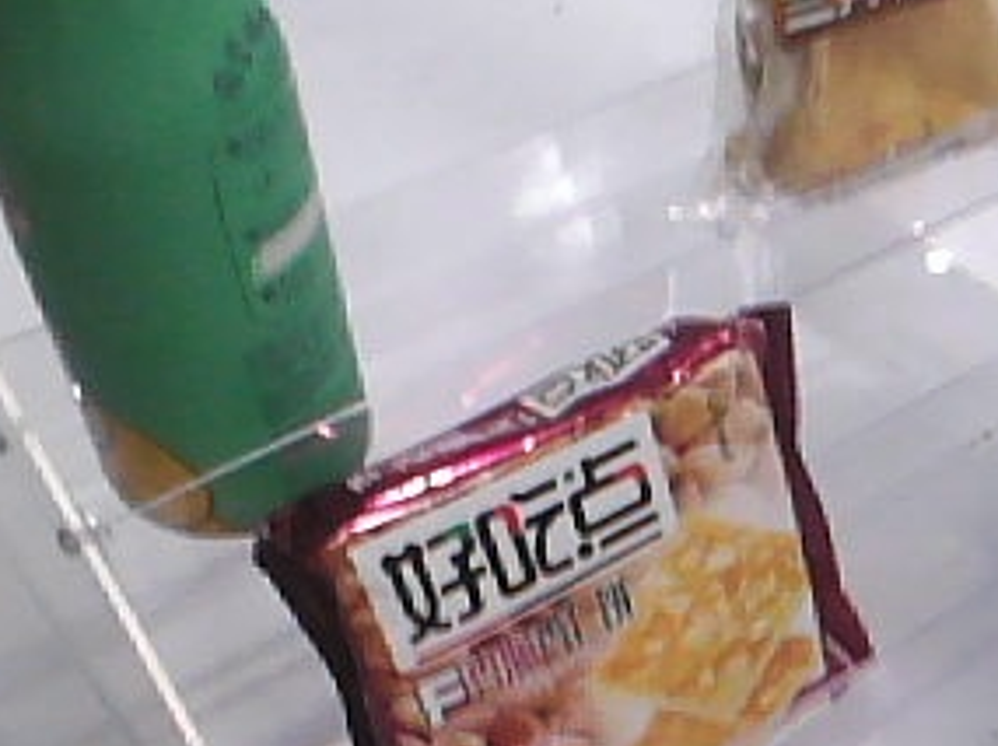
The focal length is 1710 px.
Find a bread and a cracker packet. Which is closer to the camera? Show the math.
Bread: pixel (877, 40), depth ~ 46.3 cm
Cracker packet: pixel (586, 604), depth ~ 41.4 cm
Depths: 41.4 < 46.3
Closer: cracker packet
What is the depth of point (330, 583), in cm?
37.9
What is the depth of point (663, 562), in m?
0.423
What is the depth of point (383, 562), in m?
0.381
